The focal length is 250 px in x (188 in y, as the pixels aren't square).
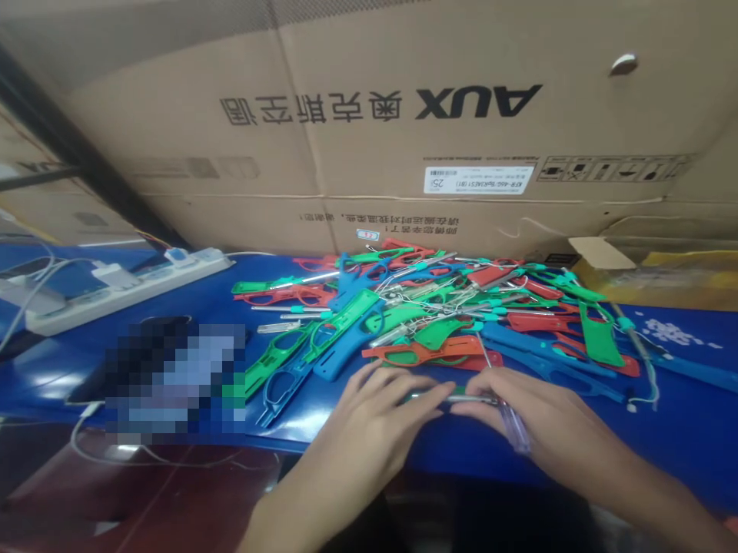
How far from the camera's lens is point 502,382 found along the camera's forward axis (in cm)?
19.4

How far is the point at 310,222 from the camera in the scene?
18.66 inches

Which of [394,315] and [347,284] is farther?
[347,284]

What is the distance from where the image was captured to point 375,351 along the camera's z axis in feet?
1.011

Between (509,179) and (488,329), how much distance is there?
0.283 metres

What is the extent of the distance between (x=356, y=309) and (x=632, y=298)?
1.421ft

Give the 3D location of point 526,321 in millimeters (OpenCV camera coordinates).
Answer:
(227, 85, 337)

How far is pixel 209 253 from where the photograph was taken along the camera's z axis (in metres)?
0.524

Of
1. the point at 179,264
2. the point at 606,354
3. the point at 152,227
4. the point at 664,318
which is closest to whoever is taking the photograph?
the point at 606,354

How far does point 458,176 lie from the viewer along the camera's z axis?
34.6 cm

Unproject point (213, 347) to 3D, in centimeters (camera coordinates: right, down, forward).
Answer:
(-22.3, 13.6, 37.4)

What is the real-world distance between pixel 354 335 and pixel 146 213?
56.2 centimetres

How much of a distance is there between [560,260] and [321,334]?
46.6cm

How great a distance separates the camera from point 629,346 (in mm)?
304

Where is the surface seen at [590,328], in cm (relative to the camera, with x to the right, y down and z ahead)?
(30.4, 9.5, 31.6)

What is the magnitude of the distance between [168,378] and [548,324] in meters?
0.517

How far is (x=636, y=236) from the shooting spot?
0.368m

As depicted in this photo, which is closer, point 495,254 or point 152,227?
point 495,254

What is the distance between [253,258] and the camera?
0.582 meters

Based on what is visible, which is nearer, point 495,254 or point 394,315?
point 394,315

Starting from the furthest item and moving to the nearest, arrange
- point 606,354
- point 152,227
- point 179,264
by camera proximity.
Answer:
point 152,227
point 179,264
point 606,354

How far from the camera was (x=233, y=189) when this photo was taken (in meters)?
0.445

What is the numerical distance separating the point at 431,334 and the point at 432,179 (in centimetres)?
29.1
